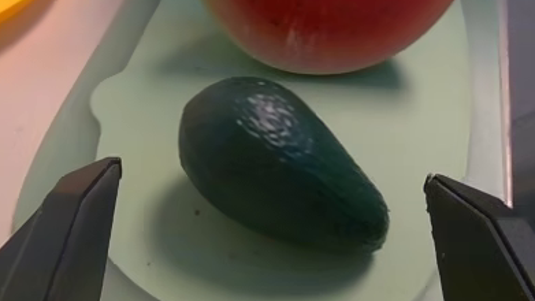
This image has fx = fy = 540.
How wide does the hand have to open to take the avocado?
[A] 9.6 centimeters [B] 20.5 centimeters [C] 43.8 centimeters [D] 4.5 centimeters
[D] 4.5 centimeters
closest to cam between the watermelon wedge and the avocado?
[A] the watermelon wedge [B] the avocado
[B] the avocado
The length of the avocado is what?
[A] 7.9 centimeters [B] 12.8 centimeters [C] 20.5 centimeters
[A] 7.9 centimeters
